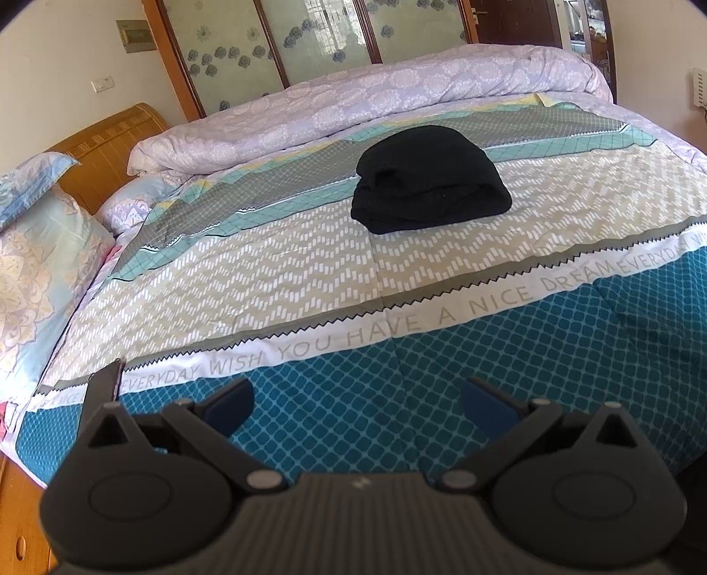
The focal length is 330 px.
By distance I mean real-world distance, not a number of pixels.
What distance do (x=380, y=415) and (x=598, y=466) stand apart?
18.8cm

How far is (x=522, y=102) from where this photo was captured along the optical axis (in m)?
0.749

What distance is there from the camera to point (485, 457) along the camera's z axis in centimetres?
6.5

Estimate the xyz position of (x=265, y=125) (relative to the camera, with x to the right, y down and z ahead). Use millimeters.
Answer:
(-348, -643, 1026)

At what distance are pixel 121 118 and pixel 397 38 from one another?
69.96 inches

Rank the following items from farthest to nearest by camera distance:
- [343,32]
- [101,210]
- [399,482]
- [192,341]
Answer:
[343,32]
[101,210]
[192,341]
[399,482]

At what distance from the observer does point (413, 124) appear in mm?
726

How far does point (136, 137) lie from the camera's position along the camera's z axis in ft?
4.063

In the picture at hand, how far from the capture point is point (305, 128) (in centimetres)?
94.4

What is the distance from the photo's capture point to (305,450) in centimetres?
22.3

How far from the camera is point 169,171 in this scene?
101.2cm

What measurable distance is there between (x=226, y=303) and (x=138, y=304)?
0.218 m

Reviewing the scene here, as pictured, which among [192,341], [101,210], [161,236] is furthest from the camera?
[101,210]

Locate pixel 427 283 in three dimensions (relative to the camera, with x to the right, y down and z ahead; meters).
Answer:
(0.066, -0.020, 0.328)

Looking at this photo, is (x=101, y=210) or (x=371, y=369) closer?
(x=371, y=369)

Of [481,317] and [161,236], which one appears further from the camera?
[161,236]

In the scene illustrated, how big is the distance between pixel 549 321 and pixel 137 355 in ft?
1.595

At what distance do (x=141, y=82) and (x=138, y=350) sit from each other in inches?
81.09

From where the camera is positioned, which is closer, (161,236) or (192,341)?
(192,341)

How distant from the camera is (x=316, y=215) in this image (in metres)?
0.514

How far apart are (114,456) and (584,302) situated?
0.327m

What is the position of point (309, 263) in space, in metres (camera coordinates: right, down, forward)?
(-0.066, -0.051, 0.413)

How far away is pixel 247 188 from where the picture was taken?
27.44 inches
